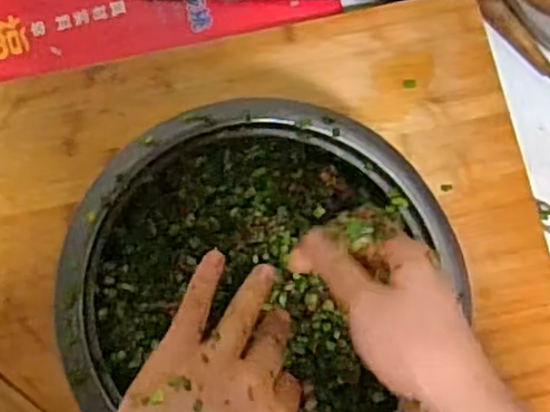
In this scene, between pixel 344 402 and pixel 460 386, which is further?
pixel 344 402

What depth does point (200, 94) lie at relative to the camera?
22.98 inches

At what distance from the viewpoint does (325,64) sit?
608 mm

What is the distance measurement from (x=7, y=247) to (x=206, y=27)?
25.4 centimetres

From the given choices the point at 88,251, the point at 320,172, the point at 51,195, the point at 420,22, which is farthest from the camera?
the point at 420,22

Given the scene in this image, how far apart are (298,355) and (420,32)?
0.301 metres

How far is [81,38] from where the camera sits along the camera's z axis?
608mm

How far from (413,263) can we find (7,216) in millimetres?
336

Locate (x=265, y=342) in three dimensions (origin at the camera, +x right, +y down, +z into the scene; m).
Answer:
(-0.006, 0.072, 0.387)

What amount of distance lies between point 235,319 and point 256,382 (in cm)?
4.1

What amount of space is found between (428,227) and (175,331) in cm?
19.5

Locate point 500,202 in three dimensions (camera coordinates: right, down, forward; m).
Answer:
(0.176, -0.003, 0.602)

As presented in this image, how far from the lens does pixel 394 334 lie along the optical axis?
1.140 ft

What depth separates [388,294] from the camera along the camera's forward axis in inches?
13.97

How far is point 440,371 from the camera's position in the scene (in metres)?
0.339

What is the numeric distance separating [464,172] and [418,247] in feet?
0.832

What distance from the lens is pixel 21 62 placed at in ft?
1.974

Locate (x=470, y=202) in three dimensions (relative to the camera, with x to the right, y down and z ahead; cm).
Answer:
(15.3, -0.3, 60.2)

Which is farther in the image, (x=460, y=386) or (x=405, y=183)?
(x=405, y=183)

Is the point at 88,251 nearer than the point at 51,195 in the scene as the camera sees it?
Yes

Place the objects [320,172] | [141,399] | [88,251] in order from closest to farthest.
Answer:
[141,399]
[88,251]
[320,172]

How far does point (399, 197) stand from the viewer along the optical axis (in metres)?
0.488

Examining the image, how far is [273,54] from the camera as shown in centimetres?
59.9
